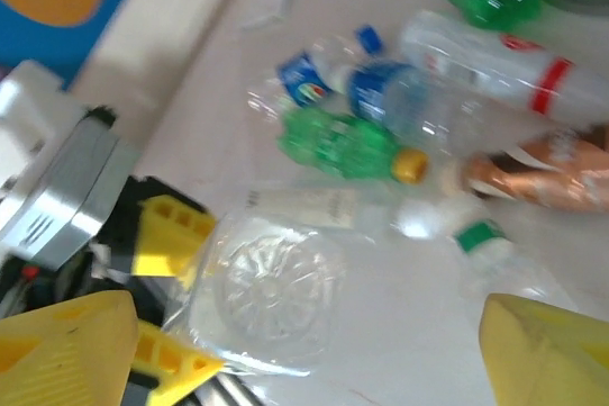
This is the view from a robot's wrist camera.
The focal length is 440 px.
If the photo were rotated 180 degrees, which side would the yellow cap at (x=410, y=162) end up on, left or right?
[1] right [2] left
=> 2
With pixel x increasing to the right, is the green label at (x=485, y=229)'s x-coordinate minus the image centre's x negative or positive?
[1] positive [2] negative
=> 1
